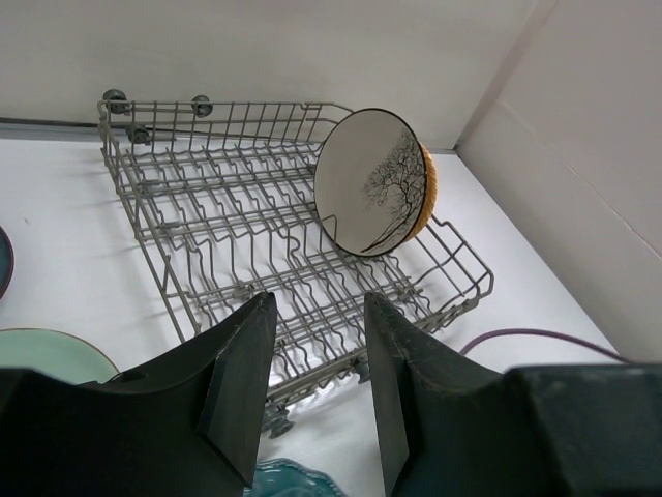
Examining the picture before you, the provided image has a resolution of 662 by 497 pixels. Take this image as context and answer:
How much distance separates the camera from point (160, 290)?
468 mm

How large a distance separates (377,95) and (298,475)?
27.24 inches

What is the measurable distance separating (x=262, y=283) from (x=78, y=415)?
50.9cm

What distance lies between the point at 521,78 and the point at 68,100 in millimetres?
870

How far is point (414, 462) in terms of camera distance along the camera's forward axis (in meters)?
0.065

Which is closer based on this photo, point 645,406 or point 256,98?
point 645,406

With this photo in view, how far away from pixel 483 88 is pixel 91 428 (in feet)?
3.439

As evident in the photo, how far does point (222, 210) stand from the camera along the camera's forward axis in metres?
0.601

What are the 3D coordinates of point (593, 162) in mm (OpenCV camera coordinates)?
(506, -180, 781)

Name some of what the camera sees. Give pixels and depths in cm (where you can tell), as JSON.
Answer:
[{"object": "purple cable", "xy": [523, 331]}, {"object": "cream plate", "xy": [371, 181], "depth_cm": 61.0}, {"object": "pale mint plate", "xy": [52, 357], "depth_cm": 38.8}, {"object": "orange-brown plate", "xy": [422, 188], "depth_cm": 54.4}]

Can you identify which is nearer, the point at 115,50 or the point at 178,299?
the point at 178,299

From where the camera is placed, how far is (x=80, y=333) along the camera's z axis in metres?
0.421

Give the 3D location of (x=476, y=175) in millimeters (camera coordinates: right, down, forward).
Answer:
(358, -198, 1016)

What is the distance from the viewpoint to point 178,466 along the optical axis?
0.210 feet

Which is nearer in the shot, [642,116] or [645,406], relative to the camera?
[645,406]

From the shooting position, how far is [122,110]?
0.543 metres

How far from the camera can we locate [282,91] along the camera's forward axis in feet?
2.338

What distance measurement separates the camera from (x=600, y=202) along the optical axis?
779 mm
